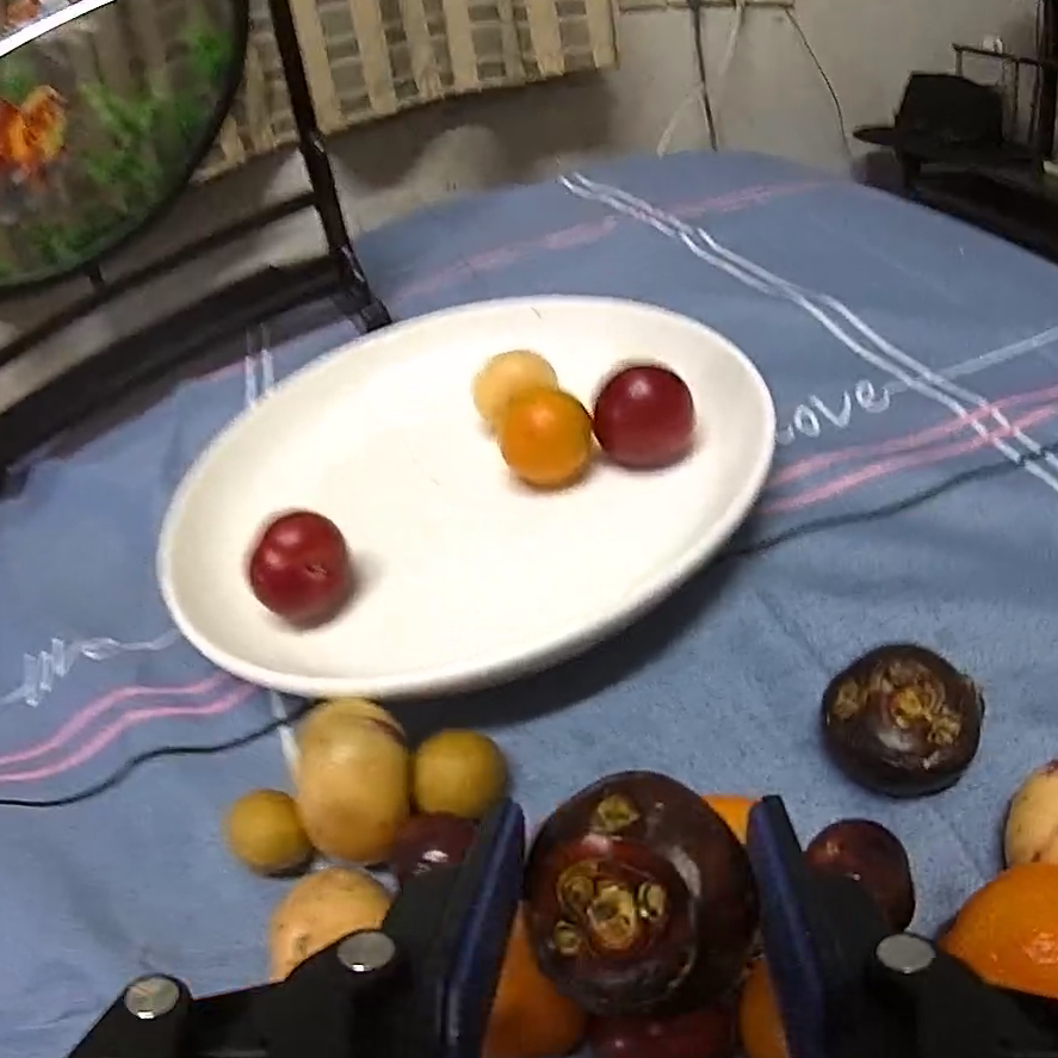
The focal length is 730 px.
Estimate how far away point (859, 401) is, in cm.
31.5
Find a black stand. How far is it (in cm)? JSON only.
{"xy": [59, 395], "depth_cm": 38.0}
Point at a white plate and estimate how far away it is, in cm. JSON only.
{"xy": [483, 577], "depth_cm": 26.0}
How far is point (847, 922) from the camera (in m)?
0.085
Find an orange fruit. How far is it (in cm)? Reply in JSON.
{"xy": [543, 427], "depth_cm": 26.9}
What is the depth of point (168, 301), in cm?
86.8
